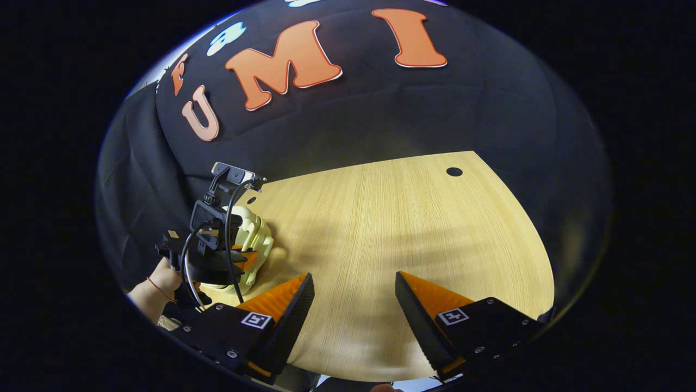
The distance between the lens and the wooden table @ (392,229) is 39 centimeters.
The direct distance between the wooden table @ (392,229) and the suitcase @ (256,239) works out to 32 centimeters.
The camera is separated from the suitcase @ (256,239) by 36 centimeters.
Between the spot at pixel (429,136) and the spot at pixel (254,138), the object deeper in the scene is the spot at pixel (254,138).
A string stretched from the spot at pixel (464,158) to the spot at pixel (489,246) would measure 38 centimeters.
